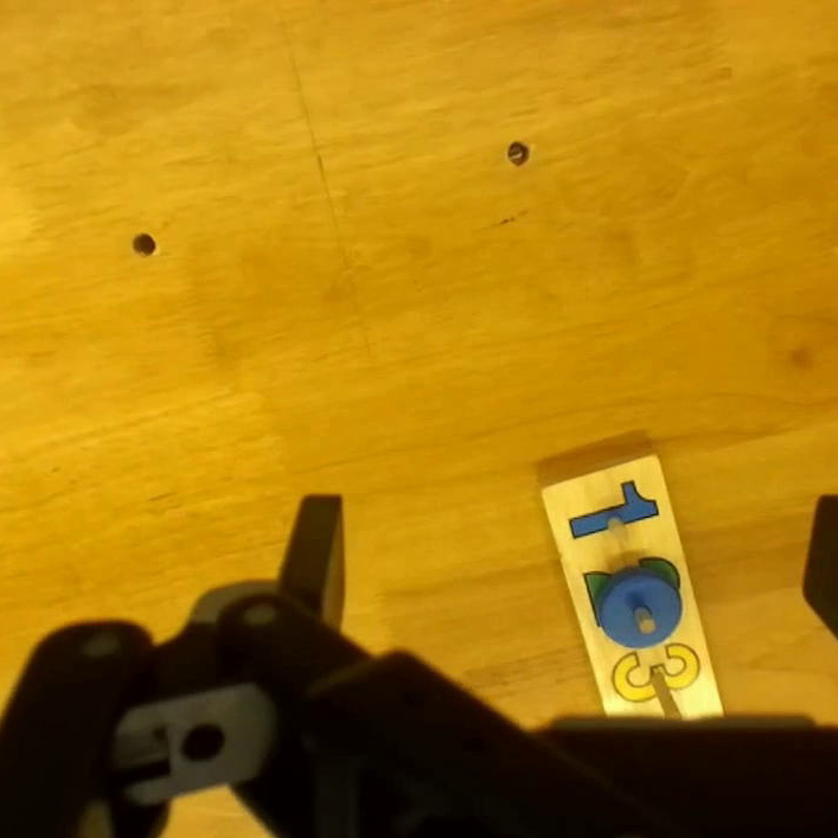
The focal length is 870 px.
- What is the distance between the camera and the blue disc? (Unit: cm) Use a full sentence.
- From the look of it, the blue disc is 39.3 cm from the camera.
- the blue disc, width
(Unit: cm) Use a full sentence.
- The physical width of the blue disc comes out to 3.8 cm.
